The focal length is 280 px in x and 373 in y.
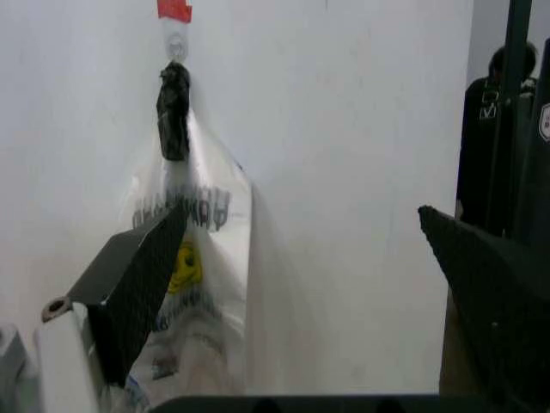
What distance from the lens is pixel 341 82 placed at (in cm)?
49.4

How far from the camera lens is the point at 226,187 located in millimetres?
492

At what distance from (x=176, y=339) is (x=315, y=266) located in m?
0.281

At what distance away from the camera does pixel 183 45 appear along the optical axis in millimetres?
489

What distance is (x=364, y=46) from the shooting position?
1.589 ft

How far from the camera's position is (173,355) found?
50.4 centimetres

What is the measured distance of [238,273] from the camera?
472 millimetres

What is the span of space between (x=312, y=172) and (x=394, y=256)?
0.664 feet

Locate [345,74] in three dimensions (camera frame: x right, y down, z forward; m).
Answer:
(0.130, -0.178, 0.492)

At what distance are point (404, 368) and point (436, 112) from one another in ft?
1.266

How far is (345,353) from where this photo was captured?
57.3 cm

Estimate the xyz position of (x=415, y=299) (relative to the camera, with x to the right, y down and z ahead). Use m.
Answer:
(0.285, 0.134, 0.553)

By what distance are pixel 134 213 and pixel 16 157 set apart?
0.826 feet

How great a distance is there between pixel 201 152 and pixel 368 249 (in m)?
0.340

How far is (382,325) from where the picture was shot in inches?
22.12

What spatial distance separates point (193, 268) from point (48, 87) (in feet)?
1.191

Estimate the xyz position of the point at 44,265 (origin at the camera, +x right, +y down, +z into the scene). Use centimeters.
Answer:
(-46.1, 8.5, 56.0)

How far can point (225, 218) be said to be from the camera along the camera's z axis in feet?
1.585
